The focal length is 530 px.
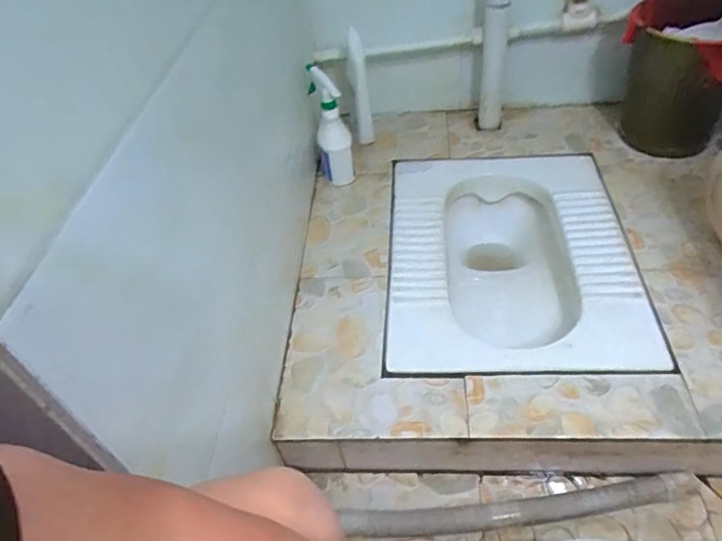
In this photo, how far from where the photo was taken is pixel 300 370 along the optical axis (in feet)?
2.62

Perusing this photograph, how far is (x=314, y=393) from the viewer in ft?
2.52

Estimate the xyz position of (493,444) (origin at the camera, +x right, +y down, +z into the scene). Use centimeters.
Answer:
(17.8, 23.4, 70.7)

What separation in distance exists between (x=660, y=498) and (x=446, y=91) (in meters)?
0.92

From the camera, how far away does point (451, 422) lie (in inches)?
28.03

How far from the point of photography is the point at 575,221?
3.166 ft

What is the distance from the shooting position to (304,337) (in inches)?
33.13

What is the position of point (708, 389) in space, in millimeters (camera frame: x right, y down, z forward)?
(470, 161, 702)

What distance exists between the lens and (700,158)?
104.6 centimetres

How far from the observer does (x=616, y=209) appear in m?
0.98

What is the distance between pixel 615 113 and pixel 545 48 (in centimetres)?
22.4

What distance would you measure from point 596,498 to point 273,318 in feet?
1.69

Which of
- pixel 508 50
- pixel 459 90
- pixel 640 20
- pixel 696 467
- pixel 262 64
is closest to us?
pixel 696 467

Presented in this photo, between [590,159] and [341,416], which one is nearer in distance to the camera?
[341,416]

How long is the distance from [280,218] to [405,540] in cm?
51.1

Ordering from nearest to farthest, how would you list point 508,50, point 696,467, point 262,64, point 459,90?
point 696,467 → point 262,64 → point 508,50 → point 459,90

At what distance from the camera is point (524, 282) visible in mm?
1054

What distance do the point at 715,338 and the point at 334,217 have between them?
661 millimetres

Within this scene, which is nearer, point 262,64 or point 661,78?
point 262,64

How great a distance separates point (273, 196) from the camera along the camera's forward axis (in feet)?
2.82

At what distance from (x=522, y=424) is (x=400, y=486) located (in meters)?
0.20

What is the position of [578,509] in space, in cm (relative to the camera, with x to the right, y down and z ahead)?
(28.9, 31.8, 69.6)

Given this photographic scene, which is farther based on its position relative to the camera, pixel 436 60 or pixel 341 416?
pixel 436 60
